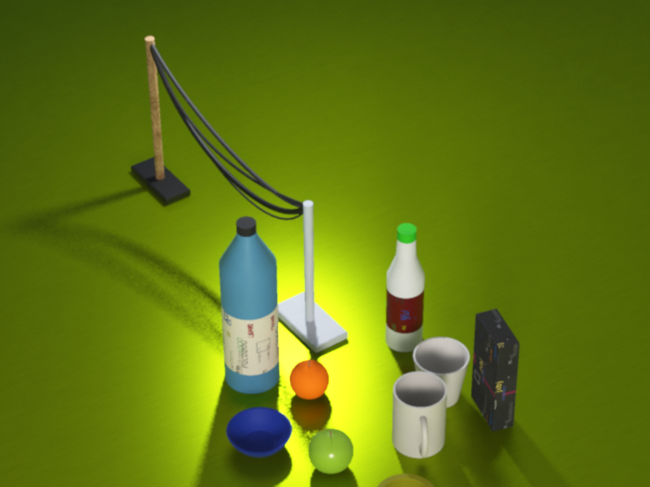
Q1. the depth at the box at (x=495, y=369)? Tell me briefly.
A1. 2.89 meters, roughly.

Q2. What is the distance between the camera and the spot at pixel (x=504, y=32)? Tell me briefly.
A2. 3.84 meters.

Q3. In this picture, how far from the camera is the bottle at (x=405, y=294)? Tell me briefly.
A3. The bottle at (x=405, y=294) sits about 3.03 meters away.

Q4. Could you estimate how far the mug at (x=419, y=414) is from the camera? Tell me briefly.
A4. That's 2.87 meters.

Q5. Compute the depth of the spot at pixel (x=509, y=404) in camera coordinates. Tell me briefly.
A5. 2.94 meters from the camera.

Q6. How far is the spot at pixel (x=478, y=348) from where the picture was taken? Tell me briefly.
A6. The spot at pixel (x=478, y=348) sits about 2.94 meters away.

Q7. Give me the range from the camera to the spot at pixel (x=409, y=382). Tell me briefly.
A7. It's 2.93 meters away.

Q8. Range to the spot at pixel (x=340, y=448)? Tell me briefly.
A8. It's roughly 2.86 meters from the lens.

